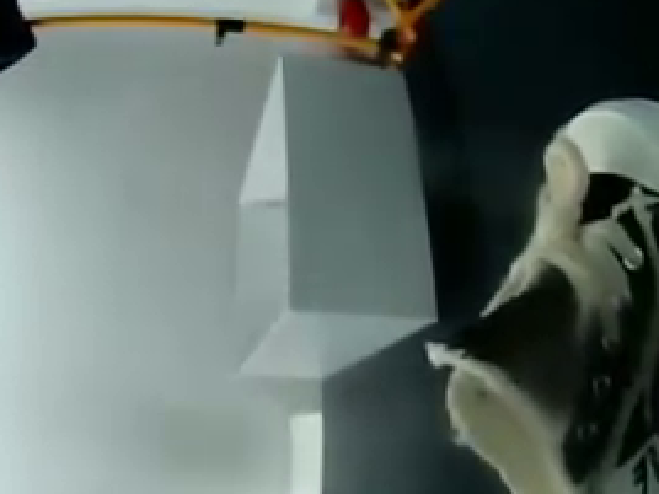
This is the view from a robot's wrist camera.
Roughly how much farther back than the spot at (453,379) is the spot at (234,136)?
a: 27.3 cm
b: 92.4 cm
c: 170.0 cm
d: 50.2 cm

c: 170.0 cm

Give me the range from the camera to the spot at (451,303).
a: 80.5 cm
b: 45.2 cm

b: 45.2 cm

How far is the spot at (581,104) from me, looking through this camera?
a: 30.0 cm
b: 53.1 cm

a: 30.0 cm

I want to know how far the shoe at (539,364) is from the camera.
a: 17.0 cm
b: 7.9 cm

a: 17.0 cm

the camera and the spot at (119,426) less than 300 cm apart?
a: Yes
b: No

a: Yes

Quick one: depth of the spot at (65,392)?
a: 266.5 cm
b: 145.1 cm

b: 145.1 cm

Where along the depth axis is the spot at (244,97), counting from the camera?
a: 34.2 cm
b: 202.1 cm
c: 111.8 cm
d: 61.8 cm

b: 202.1 cm

